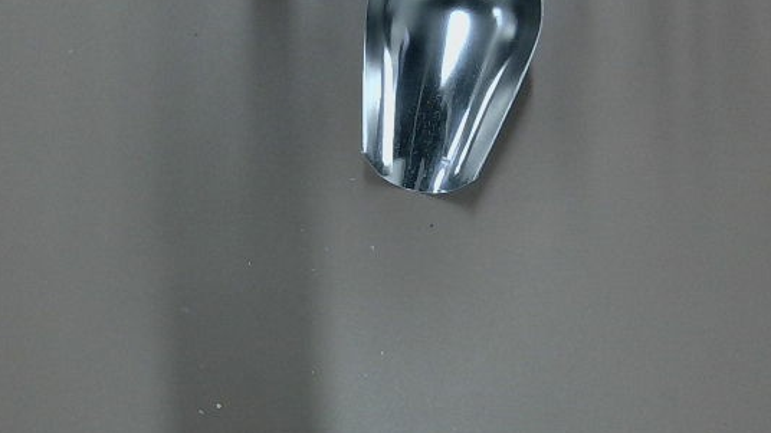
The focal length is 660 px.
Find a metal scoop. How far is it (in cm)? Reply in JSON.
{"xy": [453, 25], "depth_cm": 37.9}
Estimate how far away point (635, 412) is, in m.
0.391
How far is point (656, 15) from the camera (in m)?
0.402
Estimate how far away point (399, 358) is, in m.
0.396
